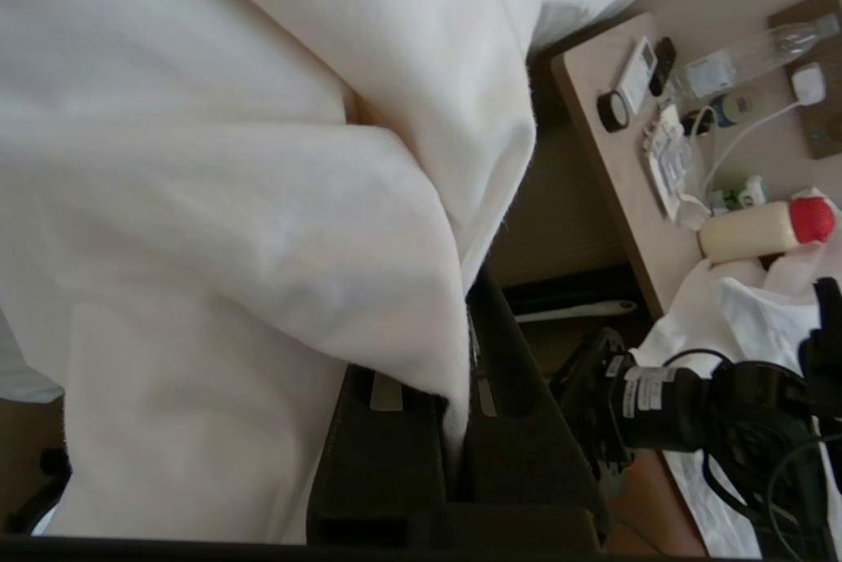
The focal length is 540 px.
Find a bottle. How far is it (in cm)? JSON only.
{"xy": [763, 228], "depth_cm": 81.3}
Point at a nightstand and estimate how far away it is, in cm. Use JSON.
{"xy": [617, 178], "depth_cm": 70.4}
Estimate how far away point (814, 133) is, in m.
0.874
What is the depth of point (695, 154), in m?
0.925
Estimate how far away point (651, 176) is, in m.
0.774
